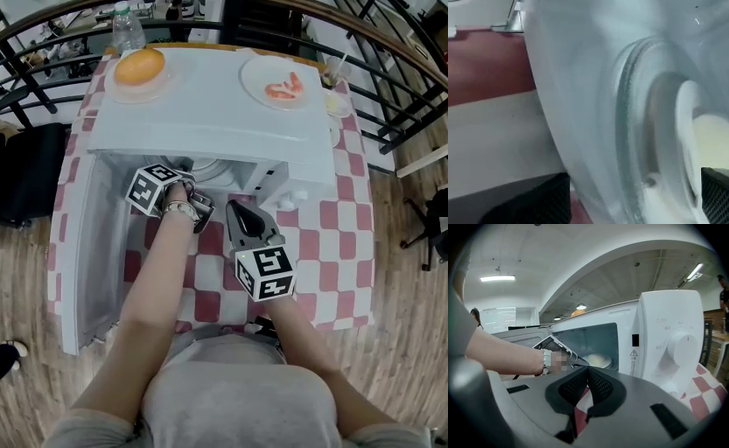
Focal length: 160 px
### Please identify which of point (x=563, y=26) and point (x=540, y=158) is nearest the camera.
Point (x=563, y=26).

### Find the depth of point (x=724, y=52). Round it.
18 cm.

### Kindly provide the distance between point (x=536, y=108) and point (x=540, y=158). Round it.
3 cm.

